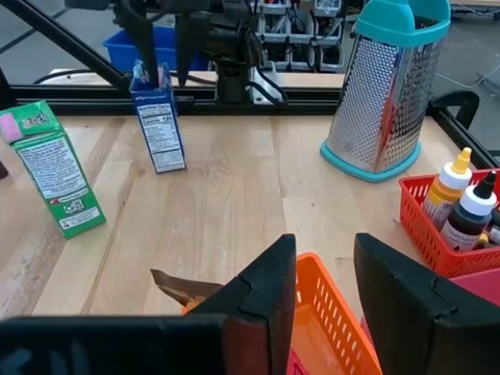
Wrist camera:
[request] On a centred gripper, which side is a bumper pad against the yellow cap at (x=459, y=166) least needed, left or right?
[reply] left
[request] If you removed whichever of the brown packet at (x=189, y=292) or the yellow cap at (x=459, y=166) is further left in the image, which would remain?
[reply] the yellow cap
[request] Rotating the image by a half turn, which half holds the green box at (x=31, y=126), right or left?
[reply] right
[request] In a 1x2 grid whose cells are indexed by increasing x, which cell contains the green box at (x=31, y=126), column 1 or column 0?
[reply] column 0
